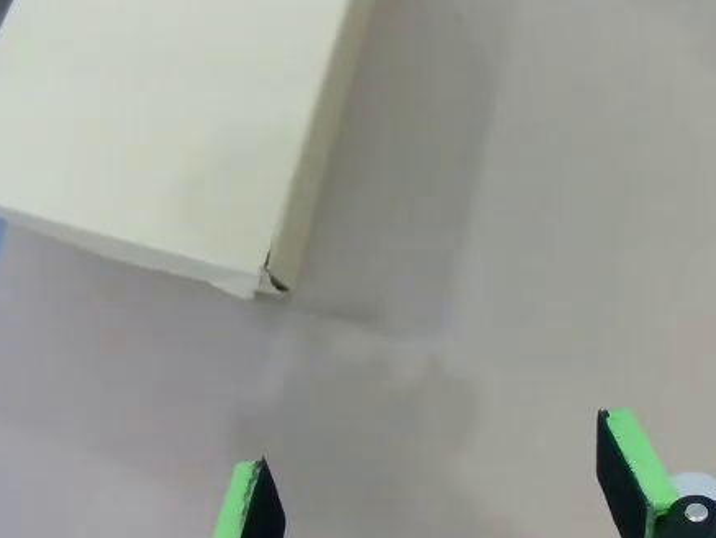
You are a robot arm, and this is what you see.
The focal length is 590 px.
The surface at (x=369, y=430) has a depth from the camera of 40 cm.
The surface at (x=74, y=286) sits 41 cm from the camera.
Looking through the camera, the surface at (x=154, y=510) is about 39 cm away.
